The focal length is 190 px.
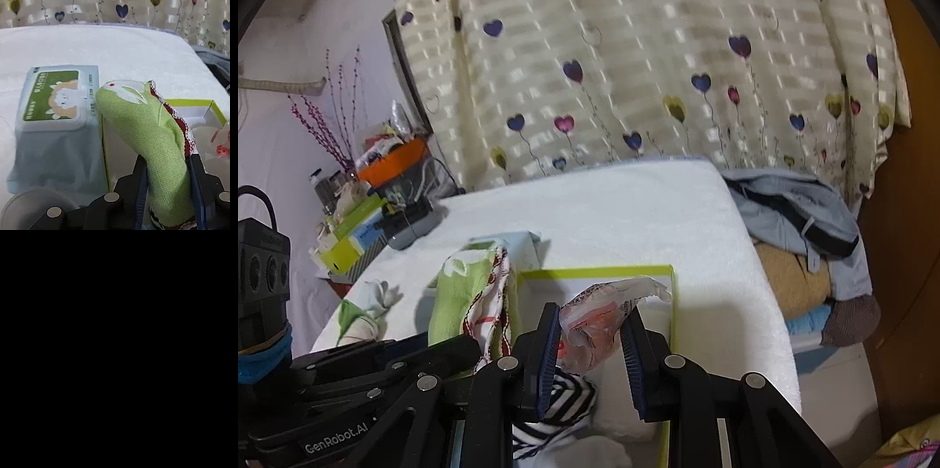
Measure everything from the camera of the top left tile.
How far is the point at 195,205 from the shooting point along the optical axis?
0.261 feet

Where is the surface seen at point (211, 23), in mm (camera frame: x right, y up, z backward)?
(388, 393, -674)

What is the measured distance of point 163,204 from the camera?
0.10m

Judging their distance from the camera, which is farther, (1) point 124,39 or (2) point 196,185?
(1) point 124,39

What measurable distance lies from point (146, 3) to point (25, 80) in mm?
556

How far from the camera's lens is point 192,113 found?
249 mm

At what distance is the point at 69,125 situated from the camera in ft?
0.50

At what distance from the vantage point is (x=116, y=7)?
550mm

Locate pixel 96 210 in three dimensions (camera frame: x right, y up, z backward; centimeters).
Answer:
(-1.0, -4.0, -7.4)

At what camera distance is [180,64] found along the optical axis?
36.2cm

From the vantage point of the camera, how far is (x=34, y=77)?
203 millimetres

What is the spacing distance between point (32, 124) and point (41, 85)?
0.05 m

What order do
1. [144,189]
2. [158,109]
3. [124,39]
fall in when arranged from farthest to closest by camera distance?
[124,39], [158,109], [144,189]

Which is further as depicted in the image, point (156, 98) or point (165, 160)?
point (156, 98)

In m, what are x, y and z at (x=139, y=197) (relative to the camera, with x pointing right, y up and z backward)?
(0.010, -0.039, -0.084)

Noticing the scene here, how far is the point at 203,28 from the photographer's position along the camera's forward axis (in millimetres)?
704

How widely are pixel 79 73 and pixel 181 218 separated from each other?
17.3 cm

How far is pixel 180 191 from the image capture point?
0.10 m

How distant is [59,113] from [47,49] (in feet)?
0.82

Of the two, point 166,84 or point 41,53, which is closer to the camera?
point 166,84

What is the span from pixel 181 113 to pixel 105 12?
0.52 metres

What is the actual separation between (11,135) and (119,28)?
1.160ft

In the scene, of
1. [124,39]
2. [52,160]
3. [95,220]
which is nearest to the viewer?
[95,220]
